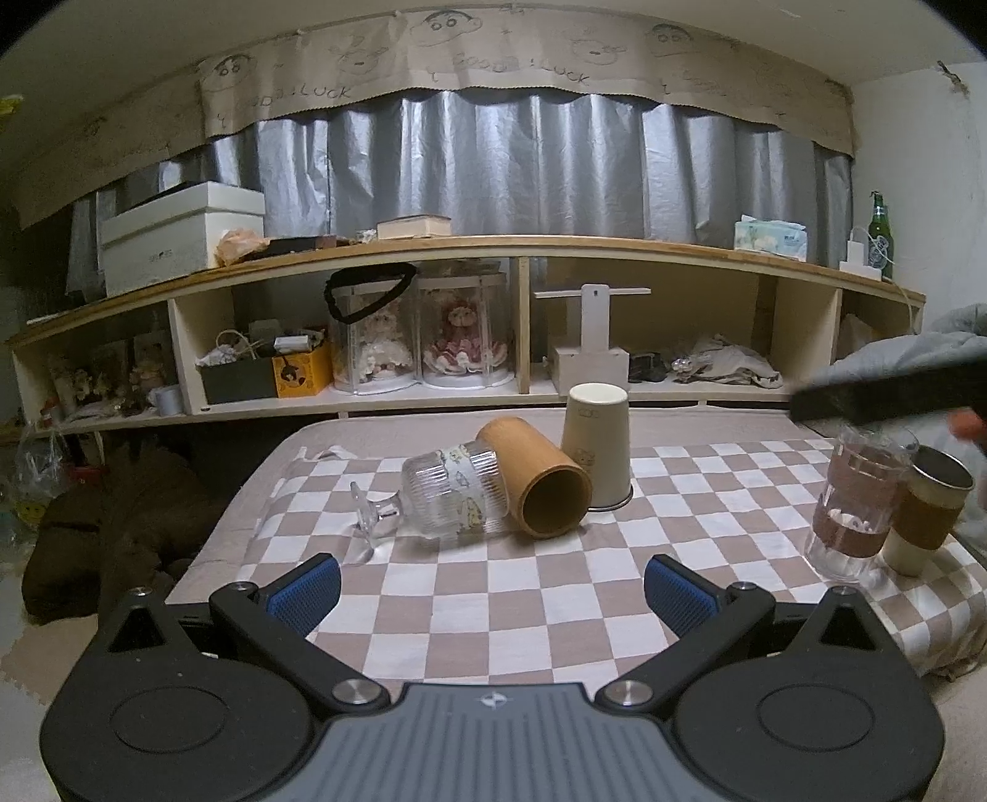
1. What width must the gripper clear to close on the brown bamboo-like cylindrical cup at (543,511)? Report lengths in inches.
Close to 2.3 in.
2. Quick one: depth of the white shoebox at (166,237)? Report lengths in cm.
Depth: 66.3 cm.
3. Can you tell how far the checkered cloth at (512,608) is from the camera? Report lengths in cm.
Depth: 31.8 cm.
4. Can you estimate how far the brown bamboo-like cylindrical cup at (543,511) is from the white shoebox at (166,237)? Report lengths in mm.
Looks like 867 mm.
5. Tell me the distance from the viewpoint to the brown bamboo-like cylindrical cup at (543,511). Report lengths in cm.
About 40.6 cm from the camera.
